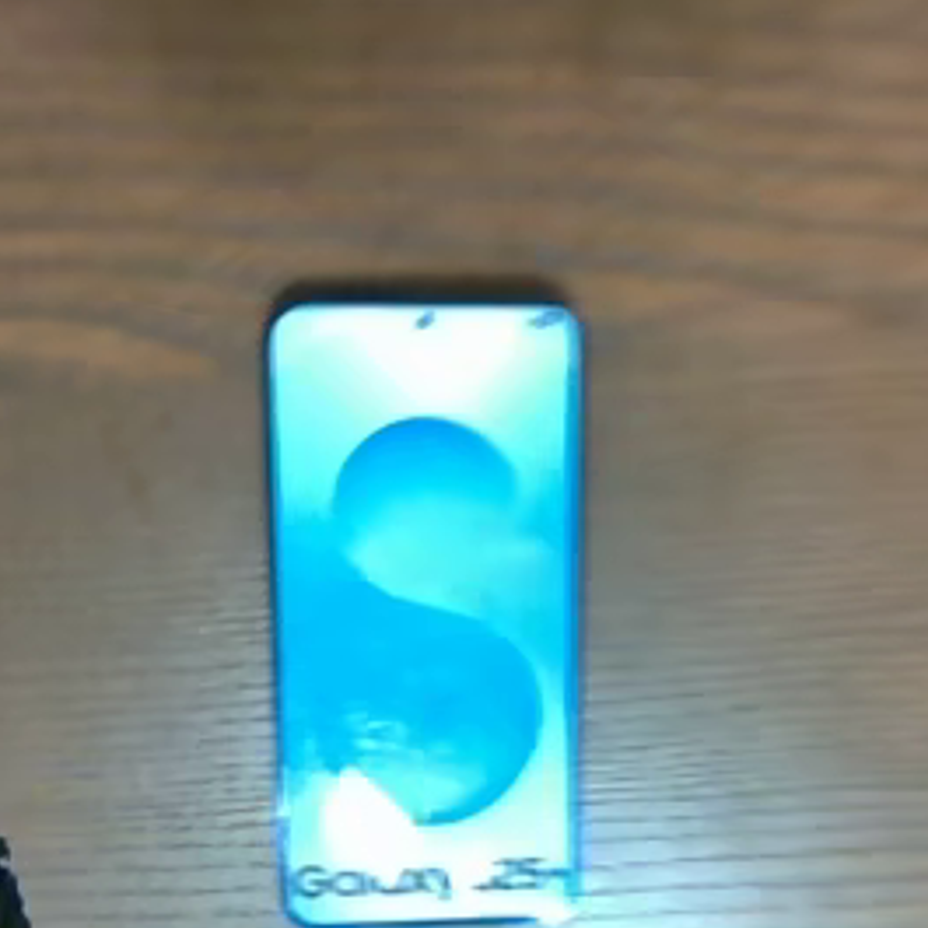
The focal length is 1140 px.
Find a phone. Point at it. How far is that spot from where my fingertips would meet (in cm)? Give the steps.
Where the fingertips would meet: at (533, 888), depth ≈ 9.5 cm
Phone: at (421, 383), depth ≈ 27.0 cm
Forward = object depth - fingertip depth = 27.0 - 9.5 = 17.5 cm
Right of the fingertips ≈ -2.8 cm
Down from the fingertips ≈ -5.8 cm
Total distance = √(forward² + right² + down²) = √(17.5² + (-2.8)² + (-5.8)²) = 18.6 cm
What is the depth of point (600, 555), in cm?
28.9
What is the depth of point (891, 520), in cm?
29.7
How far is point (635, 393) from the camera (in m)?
0.28
